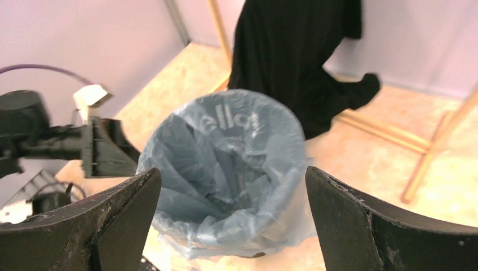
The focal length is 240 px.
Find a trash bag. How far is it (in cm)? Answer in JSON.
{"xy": [225, 147], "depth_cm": 47.5}
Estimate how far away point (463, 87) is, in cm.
61.5
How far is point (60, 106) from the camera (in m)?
0.759
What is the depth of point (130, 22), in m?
0.852
